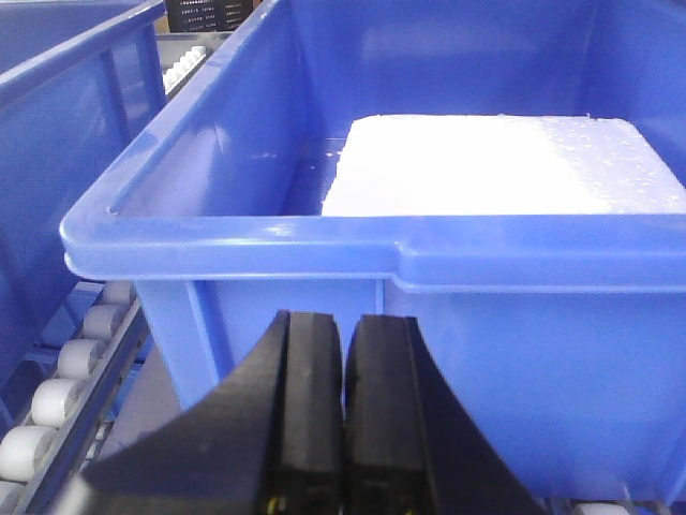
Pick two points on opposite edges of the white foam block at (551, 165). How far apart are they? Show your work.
Actual size ≈ 24.1 cm
Endpoints: (337, 165), (667, 165)
Size in the image = 667 - 337 = 330 px
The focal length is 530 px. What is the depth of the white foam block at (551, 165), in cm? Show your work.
Depth = focal length · actual size / size in the image = 530 · 24.1 / 330 = 38.7 cm
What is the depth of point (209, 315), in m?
0.196
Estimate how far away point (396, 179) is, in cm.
38.3
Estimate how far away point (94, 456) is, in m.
0.336
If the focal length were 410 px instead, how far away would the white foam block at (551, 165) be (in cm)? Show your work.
Depth = focal length · actual size / size in the image = 410 · 24.1 / 330 = 29.9 cm
